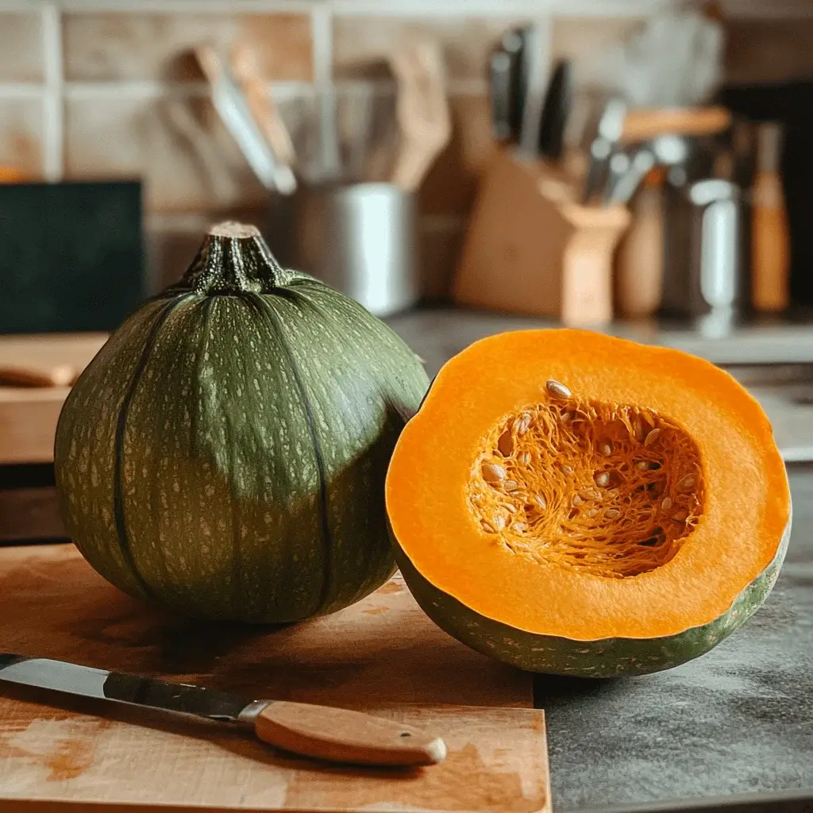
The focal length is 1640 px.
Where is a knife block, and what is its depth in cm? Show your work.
Position in the image: (538, 245)
Endpoints: (481, 182), (610, 318)
Size in pixels = √((610 - 481)² + (318 - 182)²) = 187 px
True size ≈ 16.9 cm
Distance = focal length · true size / size in pixels = 1640 · 16.9 / 187 = 148.2 cm
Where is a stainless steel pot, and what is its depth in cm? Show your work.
Position in the image: (356, 241)
Endpoints: (285, 201), (417, 280)
Size in pixels = √((417 - 285)² + (280 - 201)²) = 154 px
True size ≈ 13.5 cm
Distance = focal length · true size / size in pixels = 1640 · 13.5 / 154 = 143.8 cm
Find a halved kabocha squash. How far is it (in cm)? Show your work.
Position in the image: (587, 502)
Endpoints: (390, 479), (789, 528)
Size in pixels = √((789 - 390)² + (528 - 479)²) = 402 px
True size ≈ 20.4 cm
Distance = focal length · true size / size in pixels = 1640 · 20.4 / 402 = 83.2 cm
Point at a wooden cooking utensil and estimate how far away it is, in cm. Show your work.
Position in the image: (418, 109)
Endpoints: (414, 190), (421, 40)
Size in pixels = √((421 - 414)² + (190 - 40)²) = 150 px
True size ≈ 13.7 cm
Distance = focal length · true size / size in pixels = 1640 · 13.7 / 150 = 149.8 cm
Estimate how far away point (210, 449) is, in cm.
83.5
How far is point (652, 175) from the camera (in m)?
1.485
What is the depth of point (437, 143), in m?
1.505
